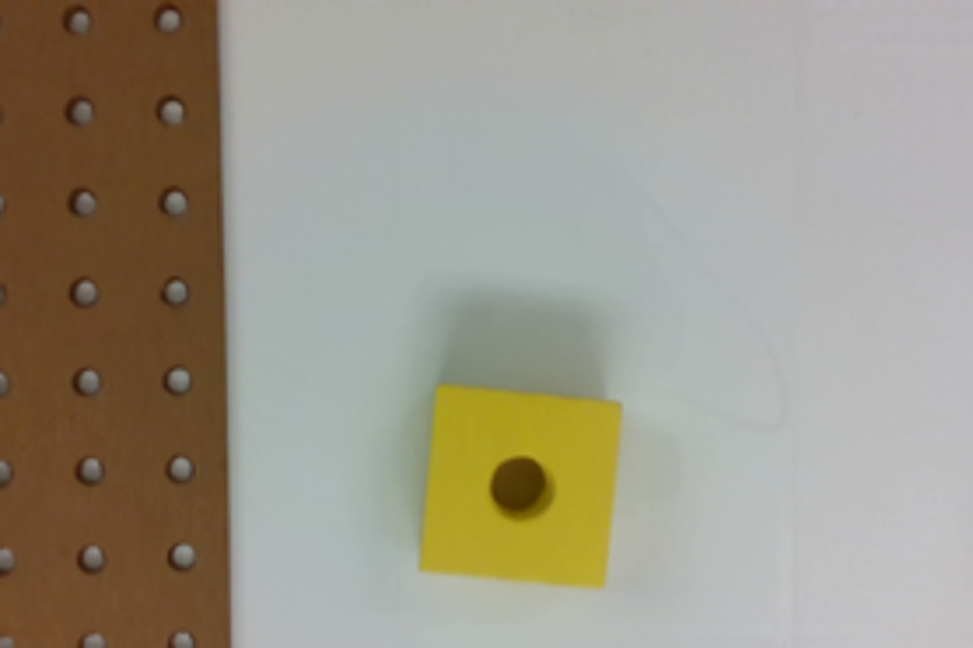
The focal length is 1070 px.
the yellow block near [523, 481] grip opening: 46 mm
